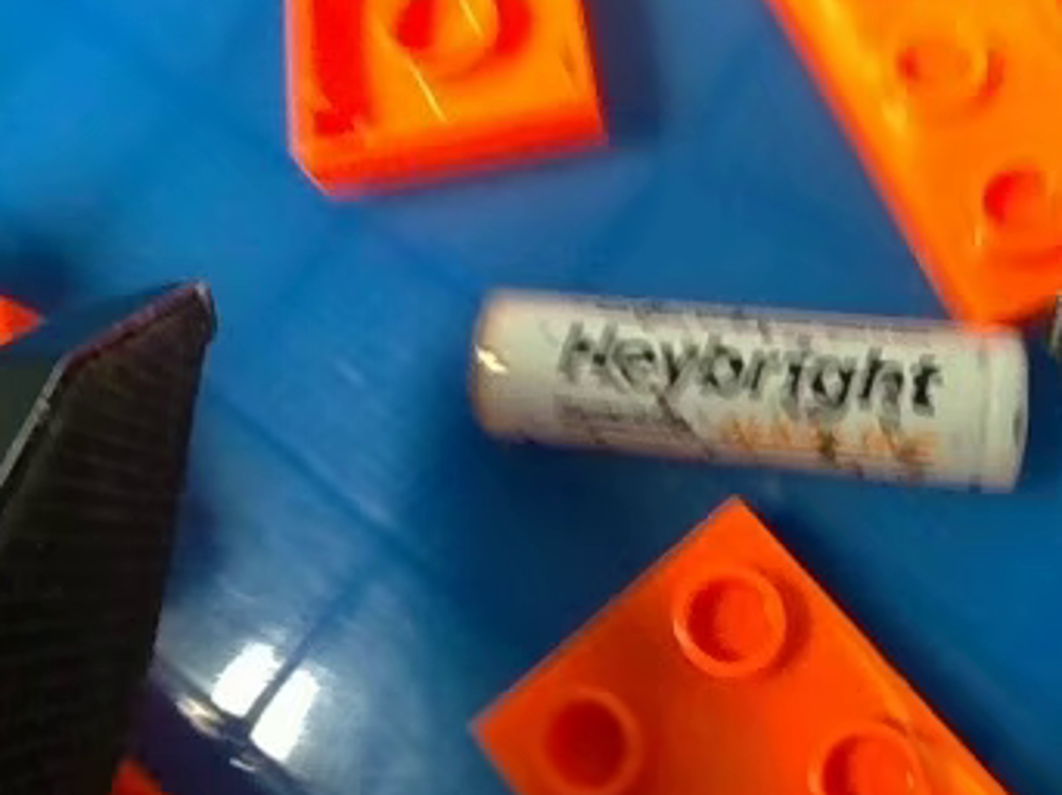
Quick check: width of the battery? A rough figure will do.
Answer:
14 millimetres.
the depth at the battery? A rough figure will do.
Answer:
109 millimetres.
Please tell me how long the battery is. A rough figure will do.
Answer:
49 millimetres.
